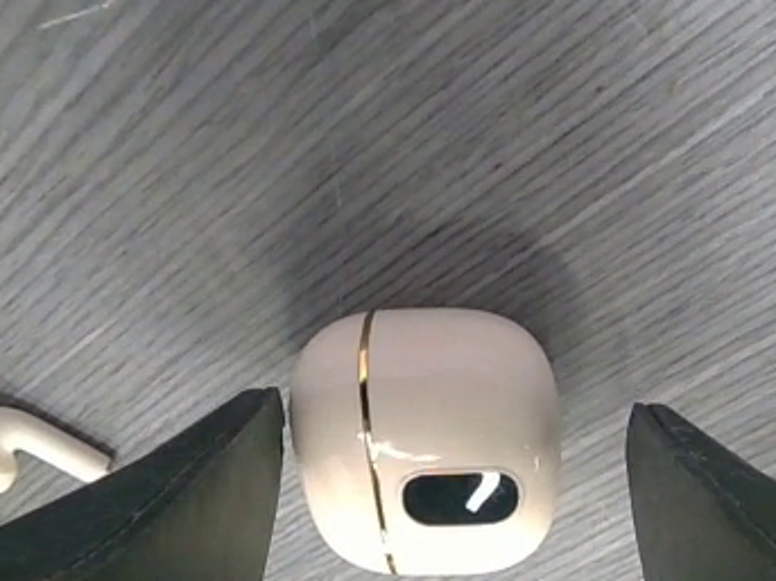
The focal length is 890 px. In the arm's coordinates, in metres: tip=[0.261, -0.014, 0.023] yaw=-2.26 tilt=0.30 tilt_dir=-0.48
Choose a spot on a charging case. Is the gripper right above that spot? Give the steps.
Charging case: at (426, 437)
Where the gripper would land: (450, 424)
Error right in the image ≈ -0.003 m
Error up in the image ≈ 0.008 m
Image right, in the arm's axes = (cos(yaw), sin(yaw)) = (cos(-2.26), sin(-2.26)) = (-0.636, -0.772)
Image up, in the arm's axes = (-sin(yaw), cos(yaw)) = (0.772, -0.636)
Move = error right × image right + error up × image up = -0.003 × (-0.636, -0.772) + 0.008 × (0.772, -0.636) = (0.008, -0.003) m
Target = tip + move = (0.261, -0.014) + (0.008, -0.003) = (0.269, -0.017) m
Distance to move = √(0.008² + (-0.003)²) = 0.009 m
Lined up (within 0.02 m)? 0.009 < 0.02, so yes
